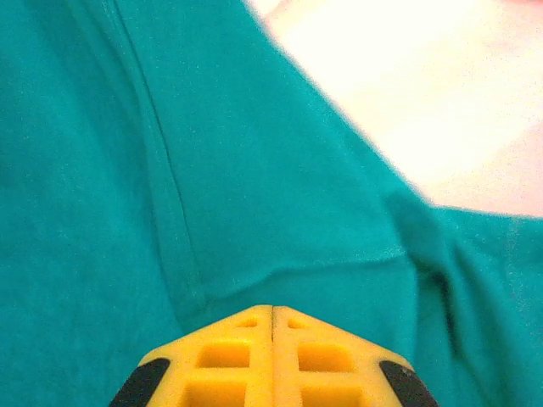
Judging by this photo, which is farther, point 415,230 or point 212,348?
point 415,230

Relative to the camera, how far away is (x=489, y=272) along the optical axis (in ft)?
0.733

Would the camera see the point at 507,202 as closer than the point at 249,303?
No

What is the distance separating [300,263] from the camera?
229 millimetres

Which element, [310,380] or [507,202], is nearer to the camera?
[310,380]

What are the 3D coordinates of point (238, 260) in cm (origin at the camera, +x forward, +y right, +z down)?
(22.4, -2.1, 3.8)

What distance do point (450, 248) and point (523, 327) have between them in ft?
0.201

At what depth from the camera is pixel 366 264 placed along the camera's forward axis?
0.234m

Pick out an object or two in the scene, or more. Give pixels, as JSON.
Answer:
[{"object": "t-shirt", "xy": [254, 170]}]

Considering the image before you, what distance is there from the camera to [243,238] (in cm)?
22.0

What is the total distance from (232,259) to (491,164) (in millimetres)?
231

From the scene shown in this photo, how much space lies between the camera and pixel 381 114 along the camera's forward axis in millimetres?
345

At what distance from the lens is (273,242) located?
223mm

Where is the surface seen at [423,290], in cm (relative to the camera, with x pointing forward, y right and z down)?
(23.7, 11.0, 6.2)

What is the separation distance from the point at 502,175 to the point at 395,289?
0.459 feet

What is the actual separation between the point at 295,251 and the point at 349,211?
0.151ft

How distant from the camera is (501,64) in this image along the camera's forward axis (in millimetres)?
327

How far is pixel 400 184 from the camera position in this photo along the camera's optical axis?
0.245 m
